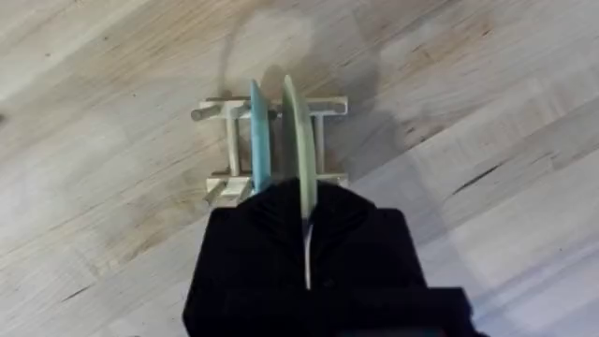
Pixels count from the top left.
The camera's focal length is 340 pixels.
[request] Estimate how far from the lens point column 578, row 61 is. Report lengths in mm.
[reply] It's about 303 millimetres away.
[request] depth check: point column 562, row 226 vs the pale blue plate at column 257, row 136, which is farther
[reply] Probably point column 562, row 226.
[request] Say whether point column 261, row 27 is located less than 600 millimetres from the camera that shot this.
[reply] Yes.
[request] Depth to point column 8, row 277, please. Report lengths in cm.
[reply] Its depth is about 33.6 centimetres.
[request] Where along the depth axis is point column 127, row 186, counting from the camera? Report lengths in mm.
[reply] Point column 127, row 186 sits about 320 millimetres away.
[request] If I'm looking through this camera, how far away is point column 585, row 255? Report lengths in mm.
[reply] Roughly 340 millimetres from the viewpoint.
